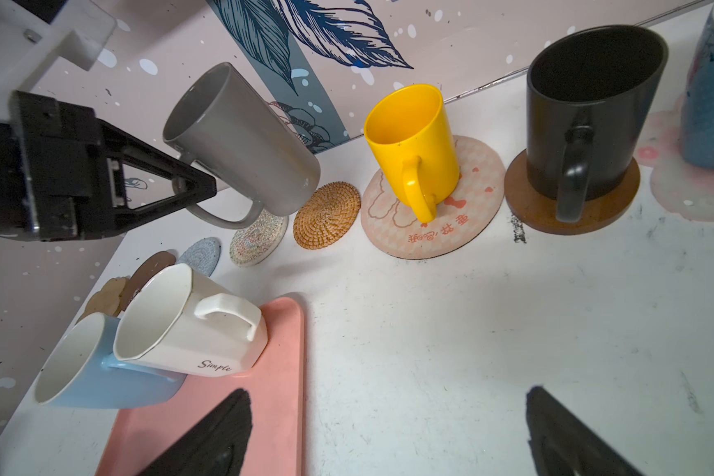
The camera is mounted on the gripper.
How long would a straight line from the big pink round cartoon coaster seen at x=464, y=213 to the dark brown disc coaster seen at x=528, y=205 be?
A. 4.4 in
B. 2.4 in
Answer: B
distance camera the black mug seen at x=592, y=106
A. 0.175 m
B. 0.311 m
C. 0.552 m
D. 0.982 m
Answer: A
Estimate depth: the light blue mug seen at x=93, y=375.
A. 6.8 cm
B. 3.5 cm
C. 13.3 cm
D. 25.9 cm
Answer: D
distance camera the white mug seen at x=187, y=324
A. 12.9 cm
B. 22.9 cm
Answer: B
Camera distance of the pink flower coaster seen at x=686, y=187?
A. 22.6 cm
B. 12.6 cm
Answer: A
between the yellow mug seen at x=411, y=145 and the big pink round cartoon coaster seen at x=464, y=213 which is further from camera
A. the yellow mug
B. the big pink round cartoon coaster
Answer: B
